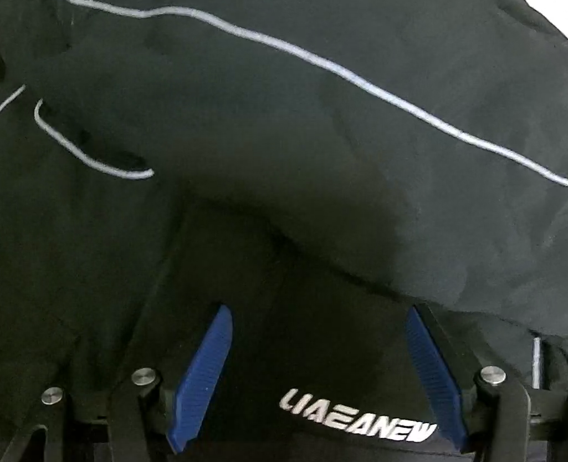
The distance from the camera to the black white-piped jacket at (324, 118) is 16.2cm.
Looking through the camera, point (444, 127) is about 17.1cm away.
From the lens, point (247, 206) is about 14.5cm away.
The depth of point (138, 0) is 17.1cm.
